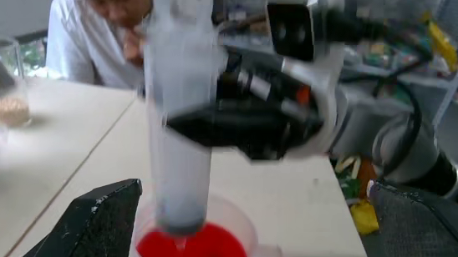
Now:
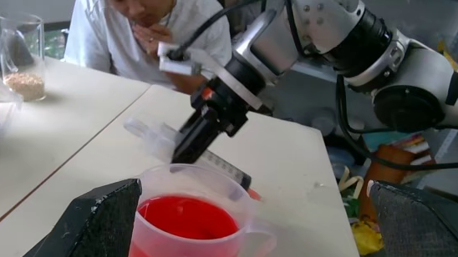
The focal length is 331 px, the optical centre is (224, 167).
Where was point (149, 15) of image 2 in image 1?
[130, 19]
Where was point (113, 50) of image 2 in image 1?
[95, 57]
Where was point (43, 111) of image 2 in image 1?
[30, 137]
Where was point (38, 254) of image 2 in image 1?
on the gripper
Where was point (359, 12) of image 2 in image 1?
moved
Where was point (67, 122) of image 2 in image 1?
[56, 145]
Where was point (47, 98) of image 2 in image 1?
[33, 122]
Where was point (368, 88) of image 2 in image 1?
moved
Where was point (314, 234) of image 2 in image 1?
[319, 237]
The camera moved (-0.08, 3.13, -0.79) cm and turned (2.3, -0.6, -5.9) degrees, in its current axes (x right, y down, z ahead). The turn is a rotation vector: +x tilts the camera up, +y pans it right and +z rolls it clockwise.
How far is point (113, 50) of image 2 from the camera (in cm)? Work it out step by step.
Same point in image 1: (95, 57)
Lens distortion: small
Corrected for the turn = (95, 57) rotated by (-2.3, 0.6, 5.9) degrees = (112, 60)
Parallax in y = 60 - 50 = 10 px
Pixels from centre = 60 - 167 = -107 px
Depth = (focal length * move down - pixels from centre * move ahead) / parallax = (331 * 3.13 - (-107) * (-0.79)) / 10 = (1036.03 - 84.53) / 10 = 951.5 / 10 = 95.2 cm
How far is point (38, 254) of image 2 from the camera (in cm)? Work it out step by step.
Same point in image 1: it moves with the camera, so can't triangulate
Depth by eye ~ 6.1 cm
